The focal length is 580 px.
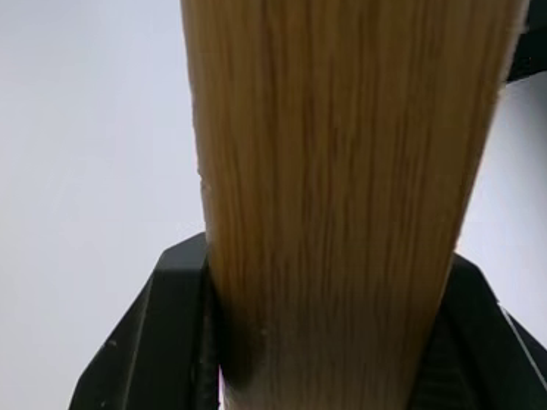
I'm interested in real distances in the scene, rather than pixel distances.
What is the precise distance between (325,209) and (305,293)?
12 millimetres

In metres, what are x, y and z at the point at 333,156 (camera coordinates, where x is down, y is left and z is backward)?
(-0.005, -0.006, -0.060)

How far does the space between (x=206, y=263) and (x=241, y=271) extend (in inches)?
0.45

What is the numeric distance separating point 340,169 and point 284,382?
3.6cm

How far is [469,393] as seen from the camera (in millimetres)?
63

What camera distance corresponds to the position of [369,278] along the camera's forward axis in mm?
68

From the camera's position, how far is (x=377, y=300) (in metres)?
0.070

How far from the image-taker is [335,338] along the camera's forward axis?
0.074 meters

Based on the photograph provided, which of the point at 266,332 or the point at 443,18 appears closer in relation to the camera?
the point at 443,18

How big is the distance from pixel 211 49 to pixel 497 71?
2.7 centimetres

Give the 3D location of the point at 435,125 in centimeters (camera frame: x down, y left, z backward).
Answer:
(-0.8, -1.6, -5.8)

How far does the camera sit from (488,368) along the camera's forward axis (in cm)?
6.4

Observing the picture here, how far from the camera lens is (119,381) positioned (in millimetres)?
62

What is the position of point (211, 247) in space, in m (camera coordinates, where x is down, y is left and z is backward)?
(0.005, 0.007, -0.069)

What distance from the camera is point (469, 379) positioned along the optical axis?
64 millimetres

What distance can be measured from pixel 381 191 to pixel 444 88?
0.48 inches

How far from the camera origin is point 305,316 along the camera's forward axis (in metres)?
0.072

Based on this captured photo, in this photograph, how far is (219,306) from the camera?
0.075 m
